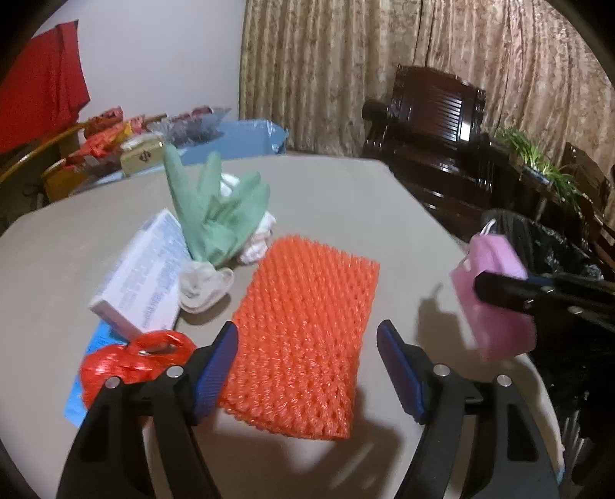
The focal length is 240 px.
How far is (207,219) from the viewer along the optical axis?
0.600 feet

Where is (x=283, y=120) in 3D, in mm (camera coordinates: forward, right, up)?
(1974, -233, 1361)

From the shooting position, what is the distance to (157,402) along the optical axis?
53 millimetres

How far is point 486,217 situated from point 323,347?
0.301m

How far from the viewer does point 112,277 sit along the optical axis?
11.5cm

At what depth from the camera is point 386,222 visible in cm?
28.2

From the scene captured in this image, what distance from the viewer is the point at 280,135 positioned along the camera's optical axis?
0.864m

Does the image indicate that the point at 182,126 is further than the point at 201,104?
No

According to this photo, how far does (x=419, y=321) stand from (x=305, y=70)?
2263mm

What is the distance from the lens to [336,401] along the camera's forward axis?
0.115 metres

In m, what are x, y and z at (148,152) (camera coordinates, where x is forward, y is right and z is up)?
(0.402, -0.358, 0.247)

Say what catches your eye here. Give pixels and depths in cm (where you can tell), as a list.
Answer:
- white box (142, 276): 13.2 cm
- orange foam net (308, 326)
- green glove (219, 215): 19.4 cm
- knotted red bag (127, 361): 9.6 cm

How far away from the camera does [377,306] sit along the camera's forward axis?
18.5 cm

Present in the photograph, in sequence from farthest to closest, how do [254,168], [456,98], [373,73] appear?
[373,73] > [456,98] > [254,168]

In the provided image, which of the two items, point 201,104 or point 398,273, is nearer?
point 398,273

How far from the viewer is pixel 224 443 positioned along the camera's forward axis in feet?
0.331

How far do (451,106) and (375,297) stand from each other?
179.8cm

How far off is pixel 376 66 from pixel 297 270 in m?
2.051
